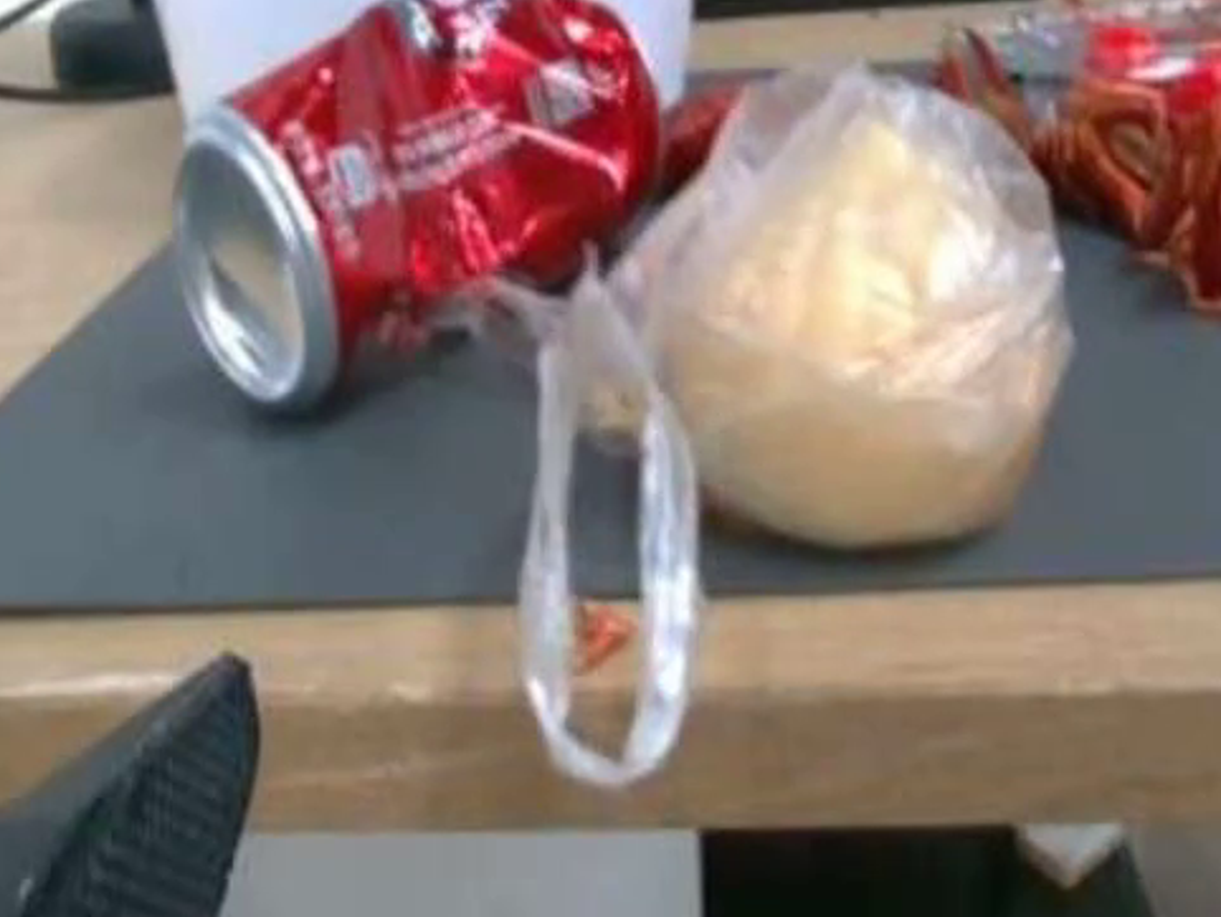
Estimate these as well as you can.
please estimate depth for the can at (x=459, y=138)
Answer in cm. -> around 32.5 cm
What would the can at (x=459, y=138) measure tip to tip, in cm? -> around 14.1 cm
